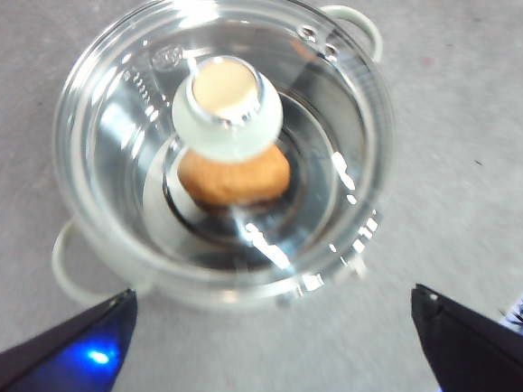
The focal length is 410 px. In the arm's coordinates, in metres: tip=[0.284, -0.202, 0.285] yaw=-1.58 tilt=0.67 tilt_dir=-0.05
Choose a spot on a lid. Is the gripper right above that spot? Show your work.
Lid: at (341, 135)
Where the gripper would land: (266, 332)
Error right in the image ≈ 0.065 m
Error up in the image ≈ 0.163 m
Image right, in the arm's axes = (cos(yaw), sin(yaw)) = (cos(-1.58), sin(-1.58)) = (-0.009, -1.000)
Image up, in the arm's axes = (-sin(yaw), cos(yaw)) = (1.000, -0.009)
Move = error right × image right + error up × image up = 0.065 × (-0.009, -1.000) + 0.163 × (1.000, -0.009) = (0.162, -0.066) m
New position = tip + move = (0.284, -0.202) + (0.162, -0.066) = (0.446, -0.268) m
Length of the move = √(0.162² + (-0.066)²) = 0.175 m
Lined up (within 0.02 m)? 0.175 ≥ 0.02, so no
